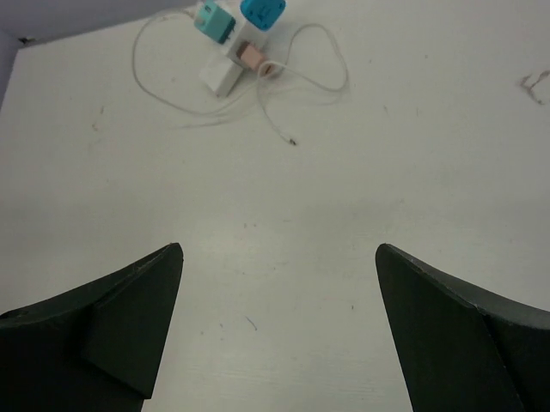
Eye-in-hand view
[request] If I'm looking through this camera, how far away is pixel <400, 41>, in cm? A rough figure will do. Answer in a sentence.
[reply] I'd estimate 48 centimetres.
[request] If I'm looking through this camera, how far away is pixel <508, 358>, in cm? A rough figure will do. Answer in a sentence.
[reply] I'd estimate 6 centimetres.
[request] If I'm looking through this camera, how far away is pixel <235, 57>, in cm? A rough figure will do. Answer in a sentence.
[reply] I'd estimate 51 centimetres.
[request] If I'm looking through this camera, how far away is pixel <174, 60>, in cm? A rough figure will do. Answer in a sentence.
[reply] I'd estimate 61 centimetres.
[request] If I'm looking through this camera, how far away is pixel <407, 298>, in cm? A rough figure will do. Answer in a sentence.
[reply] I'd estimate 11 centimetres.
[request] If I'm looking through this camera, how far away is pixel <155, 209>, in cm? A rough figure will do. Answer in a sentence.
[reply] I'd estimate 55 centimetres.
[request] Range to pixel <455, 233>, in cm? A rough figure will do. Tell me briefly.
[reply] 40 centimetres.
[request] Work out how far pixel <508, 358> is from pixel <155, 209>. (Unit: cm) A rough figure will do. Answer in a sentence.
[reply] It's about 54 centimetres.
